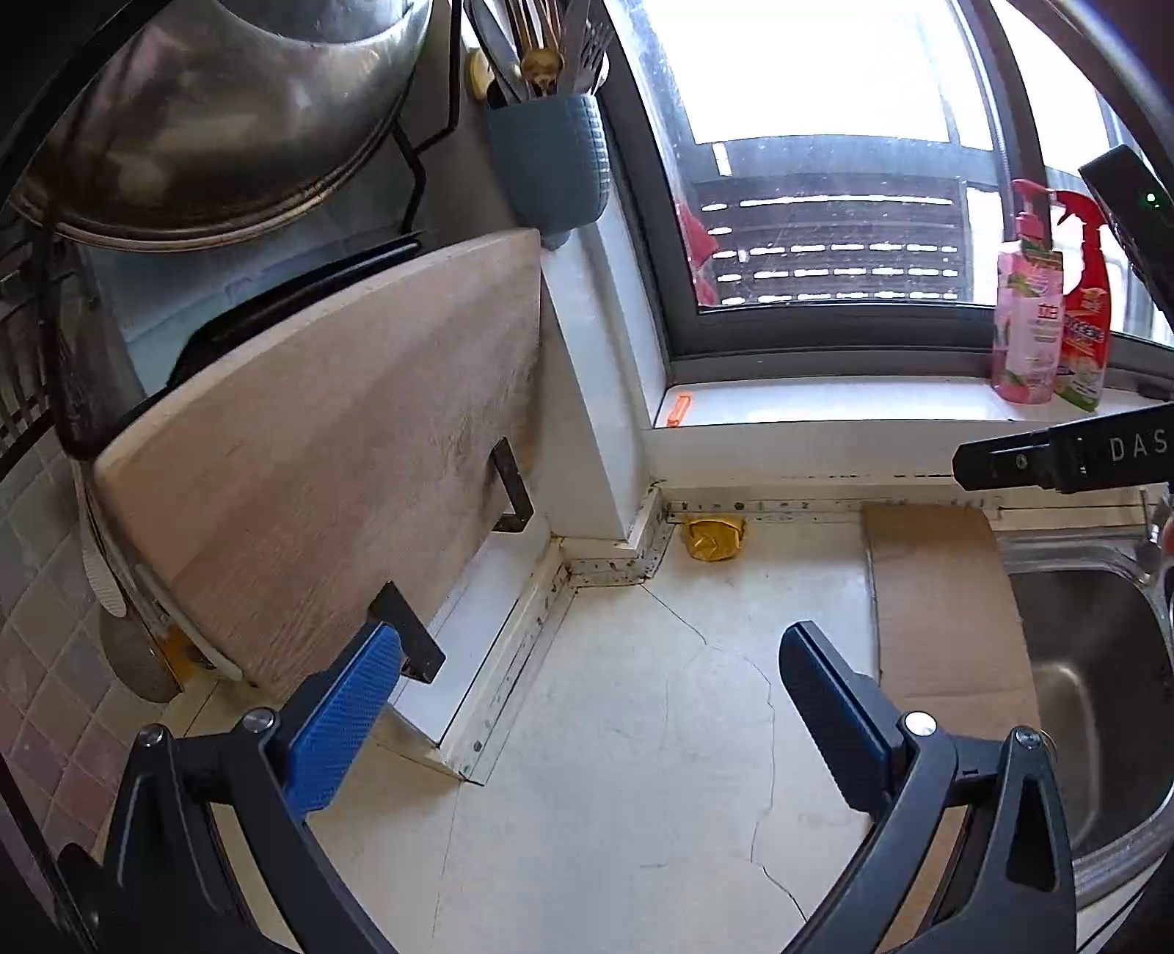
By my estimate, the wooden cutting board at x=330, y=456 is 0.166 metres from the camera.
The utensil holder at x=547, y=161 sits 0.256 metres from the camera.
The crumpled yellow wrapper at x=712, y=539 is roughly 0.063 metres across.
From the viewpoint of this photo, the crumpled yellow wrapper at x=712, y=539 is 0.469 metres away.
